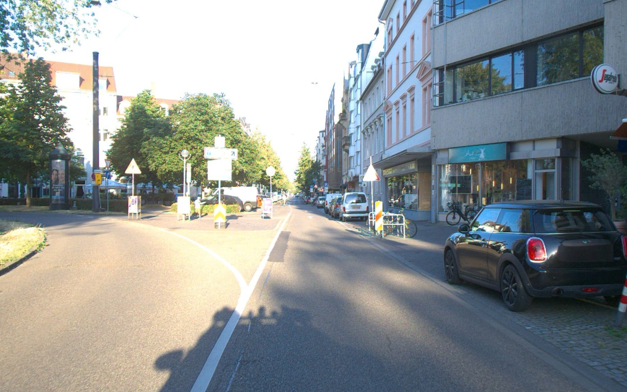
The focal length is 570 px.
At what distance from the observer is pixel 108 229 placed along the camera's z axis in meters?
26.0

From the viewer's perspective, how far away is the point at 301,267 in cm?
1248

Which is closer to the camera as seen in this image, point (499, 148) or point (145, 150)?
point (499, 148)

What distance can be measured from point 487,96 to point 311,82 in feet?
42.1

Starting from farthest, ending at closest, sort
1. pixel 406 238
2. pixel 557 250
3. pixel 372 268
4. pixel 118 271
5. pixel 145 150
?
pixel 145 150 → pixel 406 238 → pixel 372 268 → pixel 118 271 → pixel 557 250

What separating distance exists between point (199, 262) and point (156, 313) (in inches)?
221

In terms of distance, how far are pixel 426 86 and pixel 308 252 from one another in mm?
19008

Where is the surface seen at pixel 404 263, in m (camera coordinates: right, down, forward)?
(2.16, 1.54, 13.56)

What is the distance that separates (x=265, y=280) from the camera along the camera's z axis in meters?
10.5

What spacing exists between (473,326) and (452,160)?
21347mm

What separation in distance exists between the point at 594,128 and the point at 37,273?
1874cm

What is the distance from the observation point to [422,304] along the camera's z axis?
8.11 metres

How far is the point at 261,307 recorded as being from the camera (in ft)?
26.1

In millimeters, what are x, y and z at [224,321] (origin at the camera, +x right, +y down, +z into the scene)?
(-1081, 1454, 6896)

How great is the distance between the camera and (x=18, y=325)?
700 cm

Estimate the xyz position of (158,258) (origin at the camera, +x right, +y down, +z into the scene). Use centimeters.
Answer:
(-388, 148, 1422)

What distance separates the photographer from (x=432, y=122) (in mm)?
28814

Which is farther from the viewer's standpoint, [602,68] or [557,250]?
[602,68]

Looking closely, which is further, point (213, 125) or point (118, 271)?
point (213, 125)

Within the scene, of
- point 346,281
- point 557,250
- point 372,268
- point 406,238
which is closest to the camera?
point 557,250

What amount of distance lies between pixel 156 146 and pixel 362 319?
136ft

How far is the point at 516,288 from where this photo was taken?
25.0ft

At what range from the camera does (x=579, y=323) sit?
690cm
